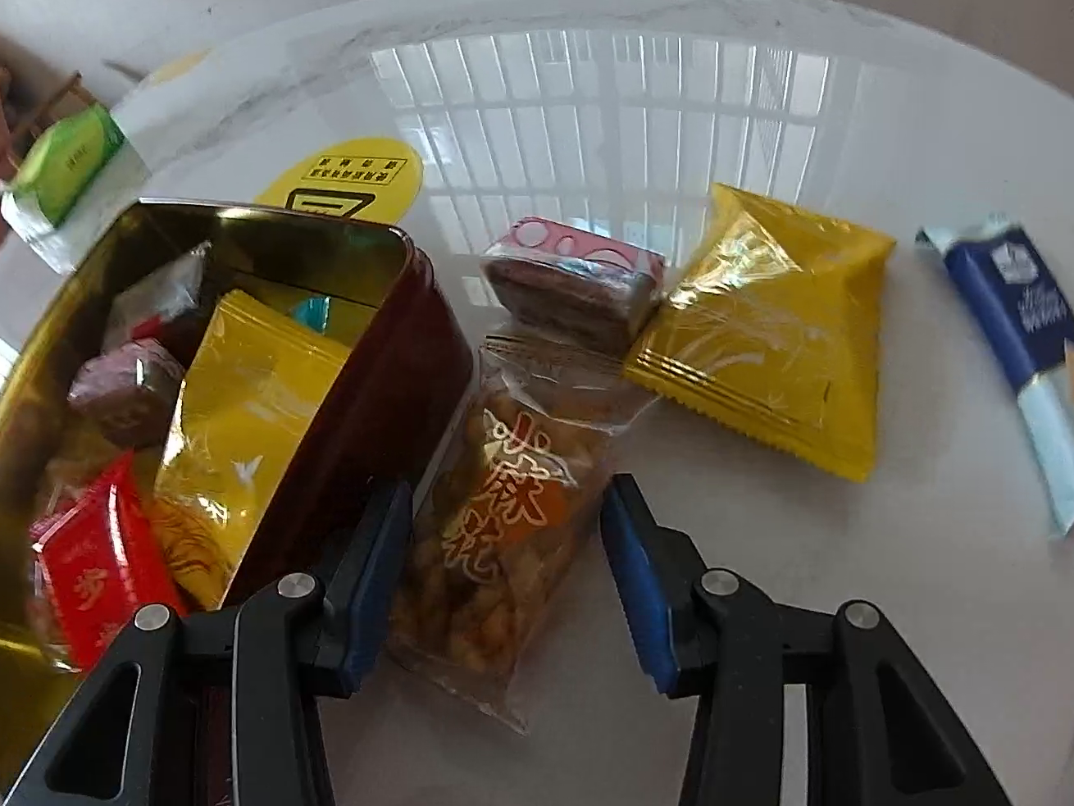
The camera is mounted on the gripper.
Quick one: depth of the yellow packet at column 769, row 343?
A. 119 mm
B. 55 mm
A.
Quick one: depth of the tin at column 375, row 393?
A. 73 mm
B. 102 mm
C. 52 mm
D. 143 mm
B.
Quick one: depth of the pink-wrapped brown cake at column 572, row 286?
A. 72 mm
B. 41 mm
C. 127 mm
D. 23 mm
C.
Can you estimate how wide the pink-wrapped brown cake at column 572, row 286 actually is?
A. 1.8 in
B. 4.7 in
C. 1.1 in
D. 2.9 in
C.
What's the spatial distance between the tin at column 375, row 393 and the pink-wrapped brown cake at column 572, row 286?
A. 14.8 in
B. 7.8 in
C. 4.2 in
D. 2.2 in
D.
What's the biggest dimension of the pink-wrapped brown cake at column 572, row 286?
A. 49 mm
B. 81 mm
A.
